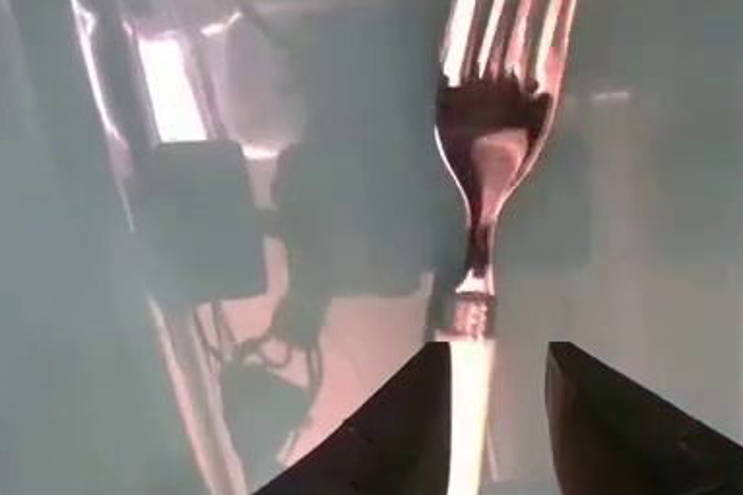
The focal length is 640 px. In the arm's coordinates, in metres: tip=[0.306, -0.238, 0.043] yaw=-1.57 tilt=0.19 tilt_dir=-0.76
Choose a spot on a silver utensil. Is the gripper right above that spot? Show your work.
Silver utensil: pixel (509, 26)
Spot straight below the gripper: (477, 314)
Offset right in the image ≈ 0.004 m
Offset up in the image ≈ 0.061 m
Image right, in the arm's axes = (cos(yaw), sin(yaw)) = (cos(-1.57), sin(-1.57)) = (0.001, -1.000)
Image up, in the arm's axes = (-sin(yaw), cos(yaw)) = (1.000, 0.001)
Move = offset right · image right + offset up · image up = 0.004 · (0.001, -1.000) + 0.061 · (1.000, 0.001) = (0.061, -0.004) m
Target = tip + move = (0.306, -0.238) + (0.061, -0.004) = (0.367, -0.242) m
Distance to move = √(0.061² + (-0.004)²) = 0.061 m
Lined up (within 0.02 m)? 0.061 ≥ 0.02, so no
